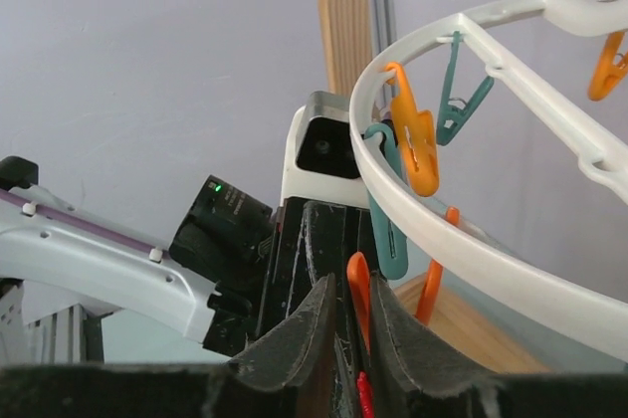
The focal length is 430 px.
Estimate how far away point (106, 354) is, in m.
0.72
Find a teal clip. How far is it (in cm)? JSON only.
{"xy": [391, 241], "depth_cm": 22.8}
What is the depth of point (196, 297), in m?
0.33
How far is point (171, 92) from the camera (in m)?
0.72
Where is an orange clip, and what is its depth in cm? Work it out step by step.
Pixel: (412, 121)
Edge pixels: (397, 132), (433, 124)
Size in the image = sqrt((433 - 397)^2 + (132 - 124)^2) = 37 px
Physical size ≈ 2.1 cm
Distance = focal length * physical size / size in the image = 430 * 2.1 / 37 = 24.4 cm
